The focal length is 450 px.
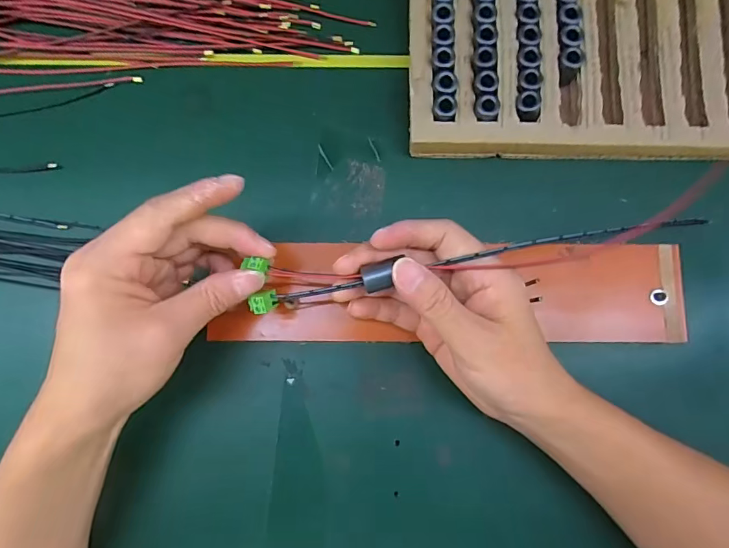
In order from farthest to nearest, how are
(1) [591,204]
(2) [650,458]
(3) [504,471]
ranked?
(1) [591,204] → (3) [504,471] → (2) [650,458]

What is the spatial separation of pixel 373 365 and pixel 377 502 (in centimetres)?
9.6

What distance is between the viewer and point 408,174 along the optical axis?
0.34 m

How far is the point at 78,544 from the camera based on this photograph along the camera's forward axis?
0.897 ft

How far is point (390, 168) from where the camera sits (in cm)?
34.6

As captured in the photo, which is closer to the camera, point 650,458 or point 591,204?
point 650,458

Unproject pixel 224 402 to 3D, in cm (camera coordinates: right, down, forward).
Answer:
(-10.3, 9.4, 32.7)

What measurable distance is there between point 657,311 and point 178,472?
14.40 inches

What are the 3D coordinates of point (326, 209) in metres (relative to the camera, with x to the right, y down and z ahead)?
(-0.029, -0.050, 0.344)

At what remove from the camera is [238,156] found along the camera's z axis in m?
0.35

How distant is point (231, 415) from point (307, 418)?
0.06m

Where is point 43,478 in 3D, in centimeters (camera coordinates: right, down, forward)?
(-17.2, 10.9, 23.8)

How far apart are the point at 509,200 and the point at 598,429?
17.1cm

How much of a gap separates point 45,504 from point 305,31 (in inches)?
14.38

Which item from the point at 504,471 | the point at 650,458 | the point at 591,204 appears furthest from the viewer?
the point at 591,204

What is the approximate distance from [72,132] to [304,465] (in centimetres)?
31.0

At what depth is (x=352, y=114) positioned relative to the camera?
0.35 meters

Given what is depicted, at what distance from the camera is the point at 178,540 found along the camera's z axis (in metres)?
0.31

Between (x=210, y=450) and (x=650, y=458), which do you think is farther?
(x=210, y=450)

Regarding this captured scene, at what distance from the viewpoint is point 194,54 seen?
0.35 meters

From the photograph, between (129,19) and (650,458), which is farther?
(129,19)

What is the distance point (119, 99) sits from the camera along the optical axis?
351 mm

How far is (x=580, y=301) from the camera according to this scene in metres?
0.32
